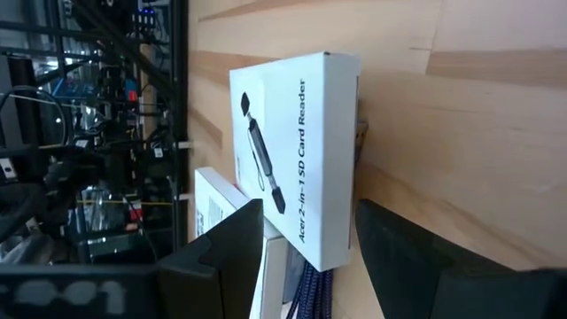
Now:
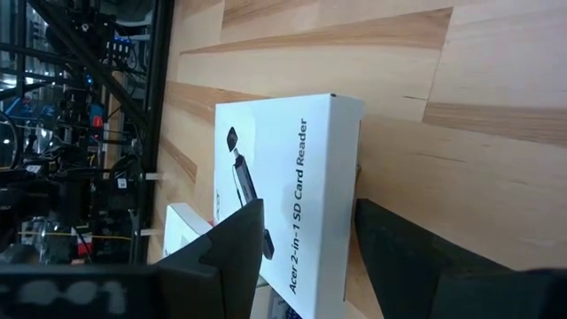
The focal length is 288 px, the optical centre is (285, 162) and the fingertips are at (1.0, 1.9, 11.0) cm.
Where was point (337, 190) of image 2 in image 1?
[336, 145]
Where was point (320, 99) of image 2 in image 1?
[315, 58]
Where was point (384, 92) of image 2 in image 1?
[387, 46]
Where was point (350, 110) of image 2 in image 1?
[345, 67]
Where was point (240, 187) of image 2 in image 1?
[255, 149]
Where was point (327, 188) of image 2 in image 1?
[325, 145]
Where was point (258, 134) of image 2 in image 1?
[266, 97]
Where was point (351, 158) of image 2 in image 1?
[349, 114]
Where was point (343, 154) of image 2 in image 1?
[340, 111]
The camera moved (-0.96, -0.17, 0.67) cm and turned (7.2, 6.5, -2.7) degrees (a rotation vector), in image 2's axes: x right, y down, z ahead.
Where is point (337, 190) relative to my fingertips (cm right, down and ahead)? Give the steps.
Same point in image 1: (336, 145)
Lens distortion: small
Corrected for the turn = (336, 145) rotated by (-7.2, -6.5, 2.7) degrees = (303, 183)
Parallax in x = 303 - 337 = -34 px
Pixels from centre = 303 - 285 = 18 px
Depth = (focal length × move right - pixels from centre × move ahead) / parallax = (288 × (-0.96) - 18 × 0.67) / (-34) = (-276.48 - 12.06) / (-34) = -288.54 / (-34) = 8.5 cm
Right of the camera = (x - centre x) × depth / focal length = (337 - 285) × 8.5 / 288 = 1.5 cm
Down from the camera = (y - centre y) × depth / focal length = (190 - 162) × 8.5 / 288 = 0.8 cm
Offset = (right, down, depth) - fingertips = (1.5, 0.8, 8.5) - (1.0, 1.9, 11.0) = (0.5, -1.1, -2.5) cm
If I closed now, would that point be between the fingertips? no
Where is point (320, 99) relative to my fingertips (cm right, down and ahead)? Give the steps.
Same point in image 1: (315, 58)
Lens distortion: small
Corrected for the turn = (315, 58) rotated by (-7.2, -6.5, 2.7) degrees = (286, 99)
Parallax in x = 286 - 320 = -34 px
Pixels from centre = 286 - 285 = 1 px
Depth = (focal length × move right - pixels from centre × move ahead) / parallax = (288 × (-0.96) - 1 × 0.67) / (-34) = (-276.48 - 0.67) / (-34) = -277.15 / (-34) = 8.2 cm
Right of the camera = (x - centre x) × depth / focal length = (320 - 285) × 8.2 / 288 = 1.0 cm
Down from the camera = (y - centre y) × depth / focal length = (99 - 162) × 8.2 / 288 = -1.8 cm
Offset = (right, down, depth) - fingertips = (1.0, -1.8, 8.2) - (1.0, 1.9, 11.0) = (0.0, -3.7, -2.8) cm
If I closed now, would that point be between the fingertips? no
